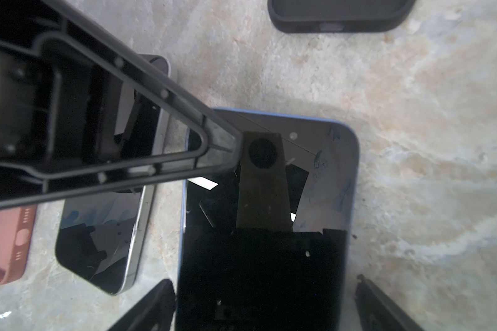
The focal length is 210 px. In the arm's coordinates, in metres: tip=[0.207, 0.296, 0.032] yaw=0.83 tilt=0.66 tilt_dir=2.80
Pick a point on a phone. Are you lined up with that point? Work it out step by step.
Phone: at (259, 292)
Spot straight below the gripper: (263, 291)
Offset right in the picture ~ -0.001 m
Offset up in the picture ~ -0.001 m
Picture right, in the arm's axes = (cos(yaw), sin(yaw)) = (cos(0.83), sin(0.83)) = (0.675, 0.738)
Picture up, in the arm's axes = (-sin(yaw), cos(yaw)) = (-0.738, 0.675)
Move = offset right * picture right + offset up * picture up = -0.001 * (0.675, 0.738) + (-0.001) * (-0.738, 0.675) = (0.000, -0.001) m
New position = tip + move = (0.207, 0.296) + (0.000, -0.001) = (0.207, 0.295) m
Distance to move = sqrt(0.000**2 + (-0.001)**2) = 0.001 m
Lined up (within 0.02 m)? 0.001 < 0.02, so yes
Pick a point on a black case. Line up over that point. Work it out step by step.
Black case: at (307, 8)
Spot straight below the gripper: (263, 291)
Offset right in the picture ~ 0.023 m
Offset up in the picture ~ 0.138 m
Picture right, in the arm's axes = (cos(yaw), sin(yaw)) = (cos(0.83), sin(0.83)) = (0.675, 0.738)
Picture up, in the arm's axes = (-sin(yaw), cos(yaw)) = (-0.738, 0.675)
Move = offset right * picture right + offset up * picture up = 0.023 * (0.675, 0.738) + 0.138 * (-0.738, 0.675) = (-0.086, 0.110) m
New position = tip + move = (0.207, 0.296) + (-0.086, 0.110) = (0.121, 0.406) m
Distance to move = sqrt((-0.086)**2 + 0.110**2) = 0.140 m
Lined up already (within 0.02 m)? 0.140 >= 0.02, so no
